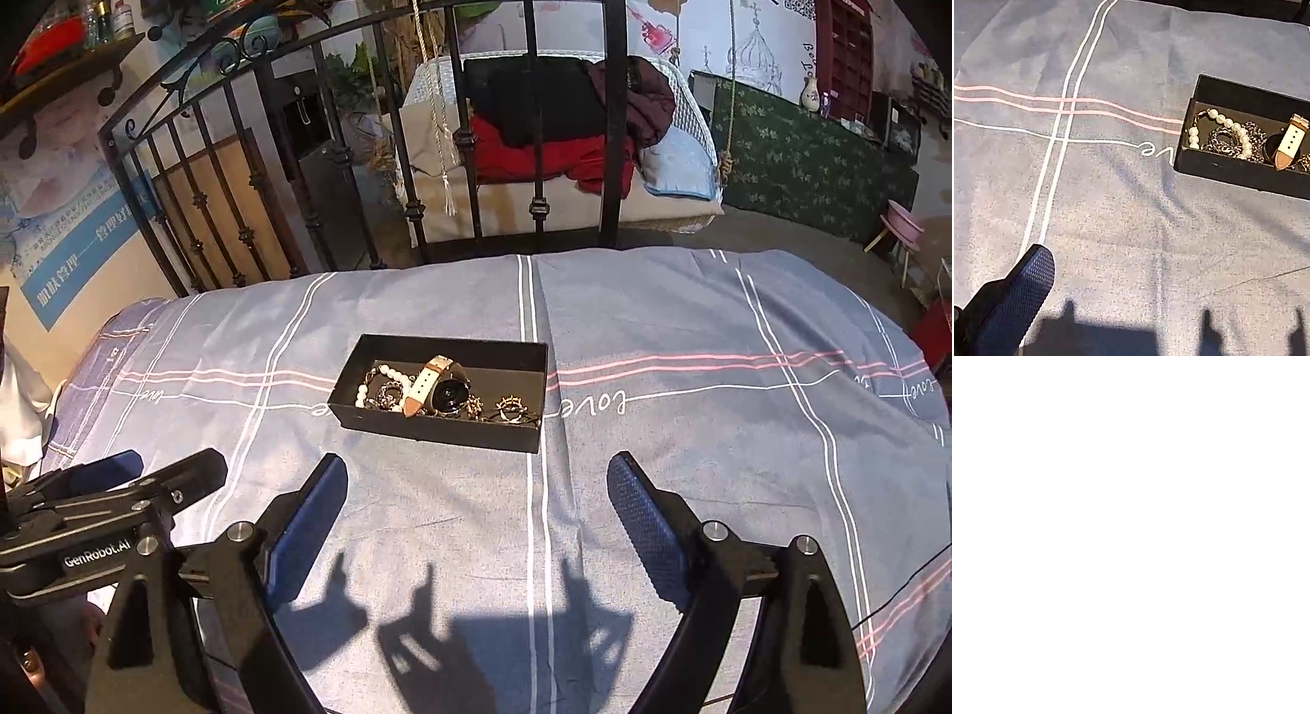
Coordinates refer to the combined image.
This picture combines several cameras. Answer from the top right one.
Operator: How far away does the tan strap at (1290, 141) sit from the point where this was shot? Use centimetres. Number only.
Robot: 27.0
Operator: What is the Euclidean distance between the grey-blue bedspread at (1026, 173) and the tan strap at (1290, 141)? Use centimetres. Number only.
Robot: 24.3
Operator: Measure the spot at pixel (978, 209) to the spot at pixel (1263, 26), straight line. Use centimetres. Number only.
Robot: 42.1
